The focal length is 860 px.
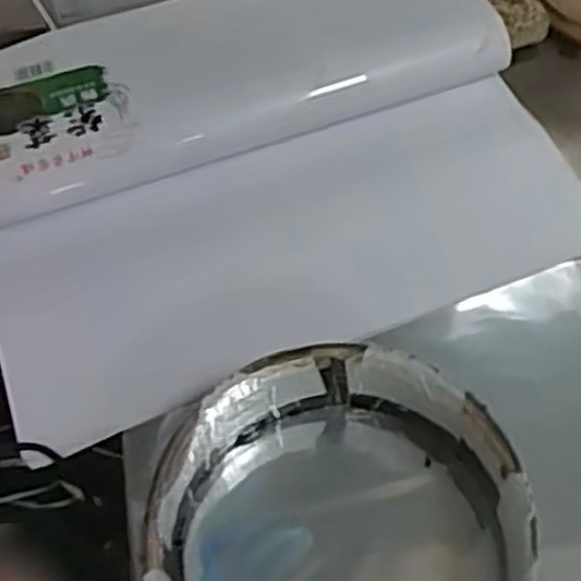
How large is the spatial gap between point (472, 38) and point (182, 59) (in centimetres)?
23.9

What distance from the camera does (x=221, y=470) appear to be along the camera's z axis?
0.58m

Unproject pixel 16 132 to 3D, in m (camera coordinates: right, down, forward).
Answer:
(-0.205, -0.119, 0.650)

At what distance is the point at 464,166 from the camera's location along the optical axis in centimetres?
67.7

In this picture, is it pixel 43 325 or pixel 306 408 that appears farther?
pixel 43 325

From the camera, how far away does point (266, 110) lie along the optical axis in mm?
685

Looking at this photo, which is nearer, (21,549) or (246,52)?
(21,549)

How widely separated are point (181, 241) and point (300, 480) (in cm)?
20.2

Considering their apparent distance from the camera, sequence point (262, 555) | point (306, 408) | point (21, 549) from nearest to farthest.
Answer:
point (21, 549)
point (306, 408)
point (262, 555)

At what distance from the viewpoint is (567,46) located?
0.73 m

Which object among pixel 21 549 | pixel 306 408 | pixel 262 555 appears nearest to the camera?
pixel 21 549

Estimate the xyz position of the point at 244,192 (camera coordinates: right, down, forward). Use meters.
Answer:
(-0.036, -0.078, 0.684)

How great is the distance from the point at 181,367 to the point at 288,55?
263 millimetres

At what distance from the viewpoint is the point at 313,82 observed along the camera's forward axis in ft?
2.24

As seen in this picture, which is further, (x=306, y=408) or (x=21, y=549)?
(x=306, y=408)

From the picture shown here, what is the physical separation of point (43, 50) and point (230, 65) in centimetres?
15.8

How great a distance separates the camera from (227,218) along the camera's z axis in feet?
2.24

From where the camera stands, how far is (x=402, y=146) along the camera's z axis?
0.69 metres

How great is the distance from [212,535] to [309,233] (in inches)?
9.29

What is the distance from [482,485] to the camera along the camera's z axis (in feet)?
1.87

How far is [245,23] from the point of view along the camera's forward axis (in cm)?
71.2

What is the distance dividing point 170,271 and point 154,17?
0.22 meters

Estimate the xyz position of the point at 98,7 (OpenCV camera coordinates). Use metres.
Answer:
(-0.174, -0.257, 0.773)
